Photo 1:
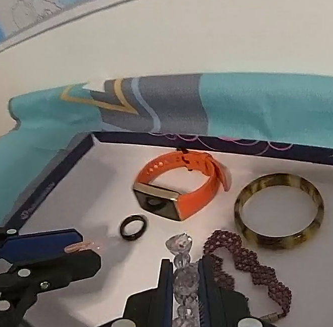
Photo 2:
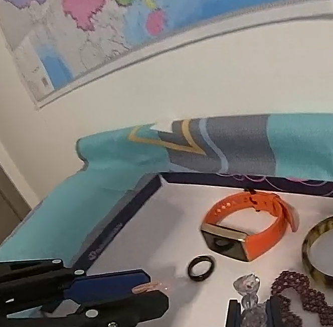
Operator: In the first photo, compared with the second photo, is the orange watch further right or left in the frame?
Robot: left
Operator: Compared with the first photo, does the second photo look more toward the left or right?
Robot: left
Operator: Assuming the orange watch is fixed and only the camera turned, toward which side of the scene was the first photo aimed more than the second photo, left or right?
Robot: right
